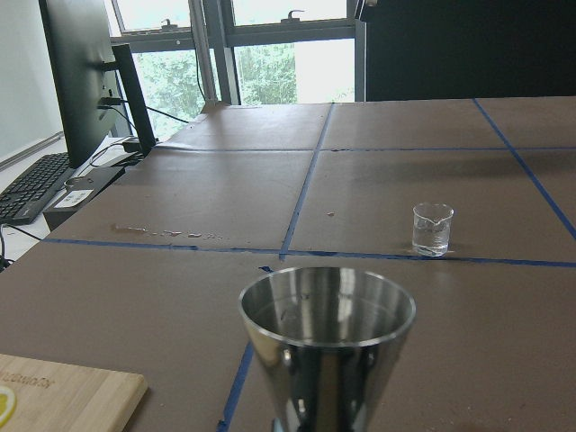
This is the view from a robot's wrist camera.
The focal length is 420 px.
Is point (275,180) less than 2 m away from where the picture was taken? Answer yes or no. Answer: Yes
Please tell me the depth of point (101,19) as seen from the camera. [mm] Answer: Roughly 1025 mm
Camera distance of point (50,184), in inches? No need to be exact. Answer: Roughly 43 in
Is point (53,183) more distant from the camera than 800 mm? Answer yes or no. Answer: Yes
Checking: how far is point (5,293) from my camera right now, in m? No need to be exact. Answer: Roughly 0.56 m
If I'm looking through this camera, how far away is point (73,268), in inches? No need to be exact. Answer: Roughly 24 in
